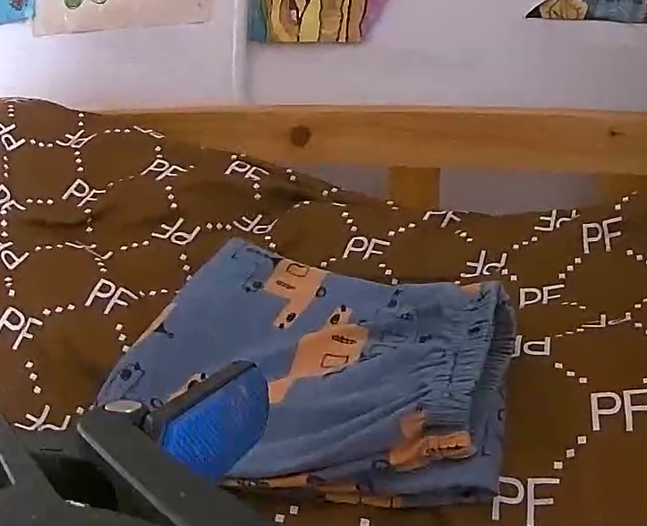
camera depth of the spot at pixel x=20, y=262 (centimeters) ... 47.5
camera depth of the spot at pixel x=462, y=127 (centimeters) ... 57.4
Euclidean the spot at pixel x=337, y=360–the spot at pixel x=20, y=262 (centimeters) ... 26.5
